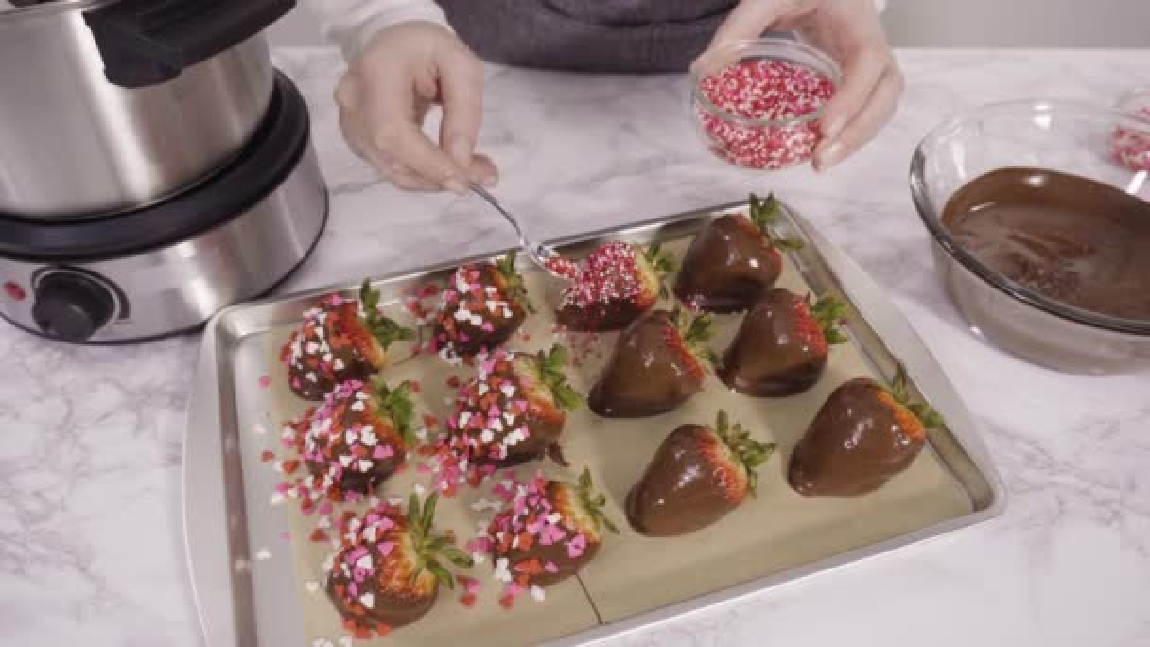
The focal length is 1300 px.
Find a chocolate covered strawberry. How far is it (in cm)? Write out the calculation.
Location: (695, 479)
Edge pixels: (632, 524), (753, 439)
Size in pixels = √((753 - 632)² + (524 - 439)²) = 148 px
True size ≈ 5.1 cm
Distance = focal length × true size / size in pixels = 1300 × 5.1 / 148 = 44.8 cm
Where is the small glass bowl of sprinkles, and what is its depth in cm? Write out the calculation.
Location: (765, 103)
Edge pixels: (702, 139), (835, 63)
Size in pixels = √((835 - 702)² + (139 - 63)²) = 153 px
True size ≈ 6.4 cm
Distance = focal length × true size / size in pixels = 1300 × 6.4 / 153 = 54.4 cm
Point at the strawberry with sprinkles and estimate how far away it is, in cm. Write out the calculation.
Location: (505, 417)
Edge pixels: (435, 483), (566, 360)
Size in pixels = √((566 - 435)² + (483 - 360)²) = 180 px
True size ≈ 6.5 cm
Distance = focal length × true size / size in pixels = 1300 × 6.5 / 180 = 46.9 cm
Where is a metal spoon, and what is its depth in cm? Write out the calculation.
Location: (526, 243)
Edge pixels: (471, 182), (568, 280)
Size in pixels = √((568 - 471)² + (280 - 182)²) = 138 px
True size ≈ 5.6 cm
Distance = focal length × true size / size in pixels = 1300 × 5.6 / 138 = 52.8 cm
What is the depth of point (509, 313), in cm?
50.1
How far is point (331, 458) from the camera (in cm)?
45.7
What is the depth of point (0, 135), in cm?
42.4
